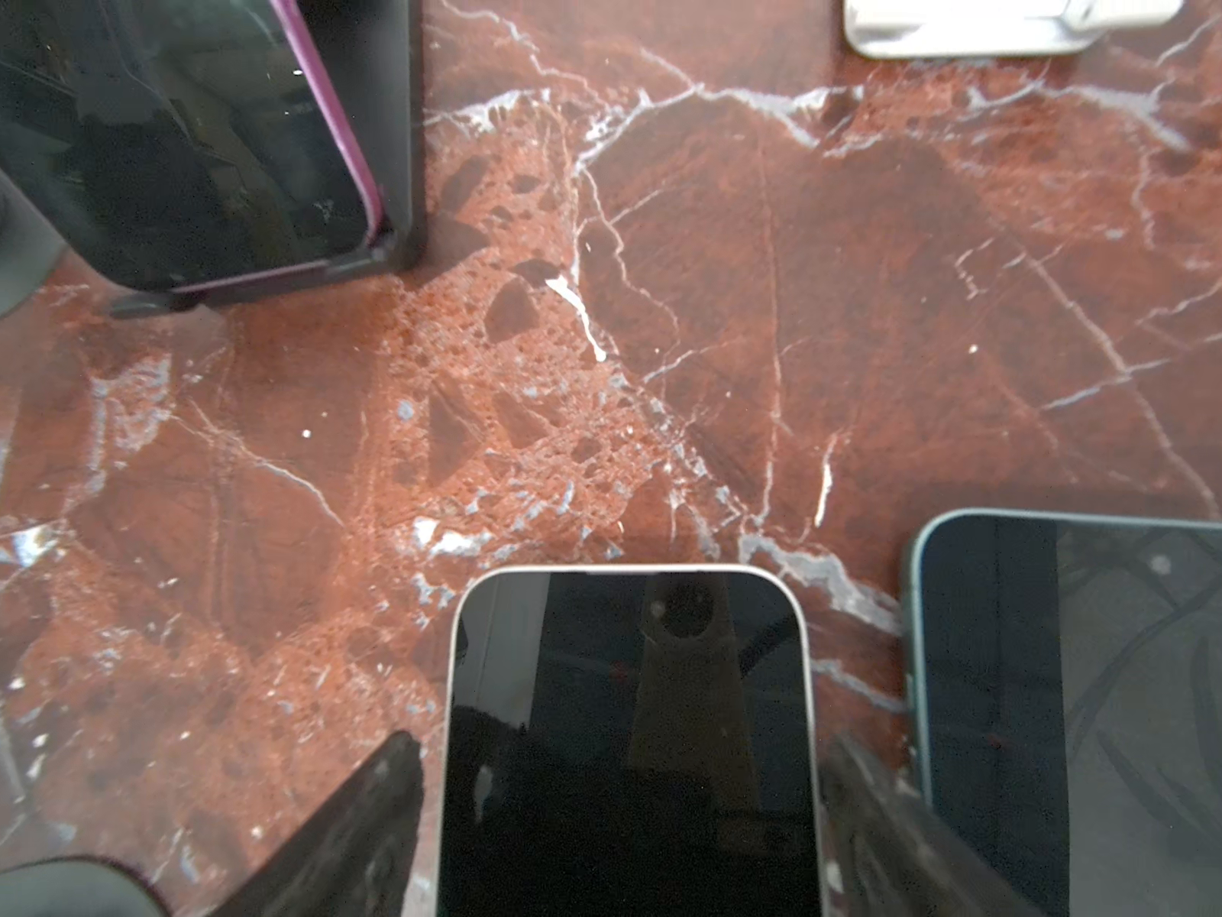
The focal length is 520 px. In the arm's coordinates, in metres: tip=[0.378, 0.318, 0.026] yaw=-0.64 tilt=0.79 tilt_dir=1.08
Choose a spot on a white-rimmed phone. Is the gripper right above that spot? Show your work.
White-rimmed phone: pixel (630, 715)
Spot straight below the gripper: (612, 751)
Error right in the picture ≈ 0.004 m
Error up in the picture ≈ 0.006 m
Picture right, in the arm's axes = (cos(yaw), sin(yaw)) = (cos(-0.64), sin(-0.64)) = (0.802, -0.597)
Picture up, in the arm's axes = (-sin(yaw), cos(yaw)) = (0.597, 0.802)
Move = error right · picture right + error up · picture up = 0.004 · (0.802, -0.597) + 0.006 · (0.597, 0.802) = (0.007, 0.002) m
Goal = tip + move = (0.378, 0.318) + (0.007, 0.002) = (0.385, 0.320) m
Length of the move = √(0.007² + 0.002²) = 0.007 m
Lined up (within 0.02 m)? 0.007 < 0.02, so yes
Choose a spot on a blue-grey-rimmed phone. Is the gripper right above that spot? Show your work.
Blue-grey-rimmed phone: pixel (1138, 715)
Spot straight below the gripper: (612, 751)
Error right in the picture ≈ 0.095 m
Error up in the picture ≈ 0.007 m
Picture right, in the arm's axes = (cos(yaw), sin(yaw)) = (cos(-0.64), sin(-0.64)) = (0.802, -0.597)
Picture up, in the arm's axes = (-sin(yaw), cos(yaw)) = (0.597, 0.802)
Move = error right · picture right + error up · picture up = 0.095 · (0.802, -0.597) + 0.007 · (0.597, 0.802) = (0.080, -0.051) m
Goal = tip + move = (0.378, 0.318) + (0.080, -0.051) = (0.458, 0.267) m
Length of the move = √(0.080² + (-0.051)²) = 0.095 m
Lined up (within 0.02 m)? 0.095 ≥ 0.02, so no
